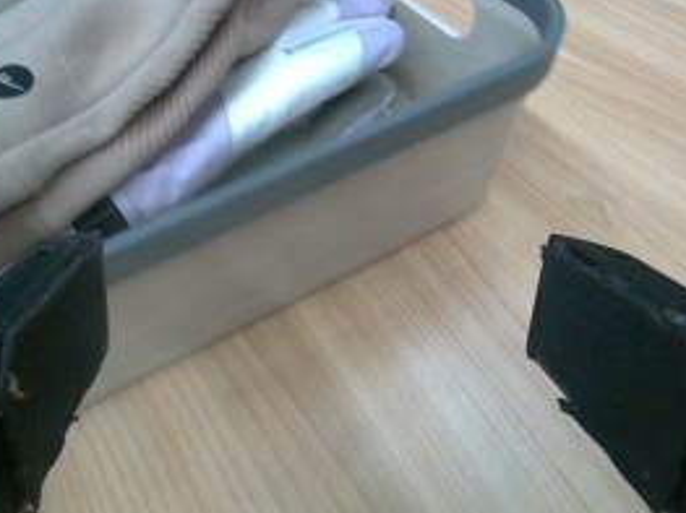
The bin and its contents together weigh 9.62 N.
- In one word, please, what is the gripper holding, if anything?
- Nothing
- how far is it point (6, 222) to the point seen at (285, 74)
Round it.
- My estimate is 11 cm.
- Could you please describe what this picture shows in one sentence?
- A beige bin with a grey rim, holding folded beige fabric and a pale lilac and white item, sits on a light wood-grain surface between two black gripper fingers.
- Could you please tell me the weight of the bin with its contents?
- 9.62 N
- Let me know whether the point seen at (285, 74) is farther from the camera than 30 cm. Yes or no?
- No.
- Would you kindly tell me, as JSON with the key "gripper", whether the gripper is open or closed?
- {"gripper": "open"}
